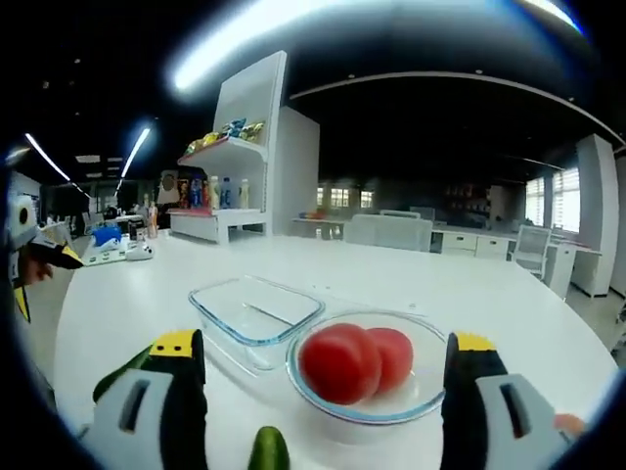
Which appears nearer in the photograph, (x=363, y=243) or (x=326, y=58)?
(x=363, y=243)

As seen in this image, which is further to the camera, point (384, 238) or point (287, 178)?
point (287, 178)

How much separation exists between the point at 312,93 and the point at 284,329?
3402 millimetres

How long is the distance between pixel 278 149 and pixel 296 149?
0.434 meters

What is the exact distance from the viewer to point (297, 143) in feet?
10.472

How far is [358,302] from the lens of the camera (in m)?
0.414

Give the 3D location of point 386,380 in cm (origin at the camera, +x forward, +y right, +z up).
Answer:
(15.4, 6.0, -13.8)

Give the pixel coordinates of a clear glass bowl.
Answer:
(430, 390)

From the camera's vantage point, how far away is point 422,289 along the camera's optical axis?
47.1 centimetres

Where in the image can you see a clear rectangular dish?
(256,311)

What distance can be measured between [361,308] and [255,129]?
1.172 metres

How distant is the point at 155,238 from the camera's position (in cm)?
98.4

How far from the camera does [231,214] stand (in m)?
0.964

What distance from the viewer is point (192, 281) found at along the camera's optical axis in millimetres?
449

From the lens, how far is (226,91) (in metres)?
1.289

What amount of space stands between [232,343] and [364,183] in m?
3.817

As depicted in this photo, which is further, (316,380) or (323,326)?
(323,326)

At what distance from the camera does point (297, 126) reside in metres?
3.143

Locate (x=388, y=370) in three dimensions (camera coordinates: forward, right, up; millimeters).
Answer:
(157, 61, -127)
